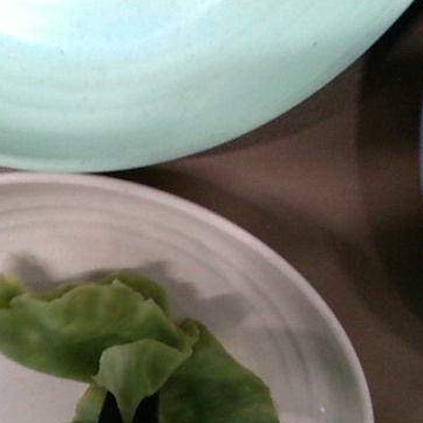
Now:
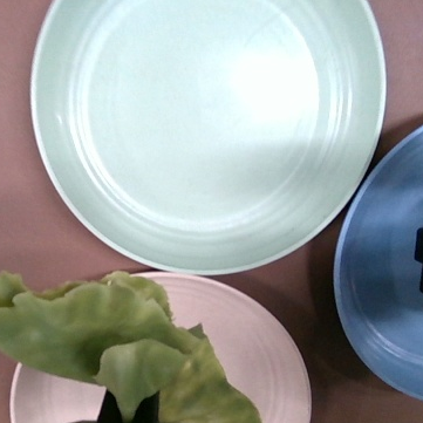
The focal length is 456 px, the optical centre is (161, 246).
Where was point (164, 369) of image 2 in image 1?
moved
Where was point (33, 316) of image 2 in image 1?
moved
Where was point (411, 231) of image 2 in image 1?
out of view
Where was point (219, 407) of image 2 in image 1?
moved
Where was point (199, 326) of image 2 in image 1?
moved
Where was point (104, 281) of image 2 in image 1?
moved
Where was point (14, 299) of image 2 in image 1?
moved
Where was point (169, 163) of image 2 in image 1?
out of view
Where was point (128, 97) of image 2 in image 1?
out of view
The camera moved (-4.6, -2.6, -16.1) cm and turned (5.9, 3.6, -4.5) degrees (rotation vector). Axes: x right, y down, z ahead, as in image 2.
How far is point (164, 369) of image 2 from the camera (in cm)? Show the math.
Same point in image 1: it moved, so can't triangulate
Depth ≈ 13.3 cm
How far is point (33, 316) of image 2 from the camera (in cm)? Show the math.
Same point in image 1: it moved, so can't triangulate
Depth ≈ 13.0 cm
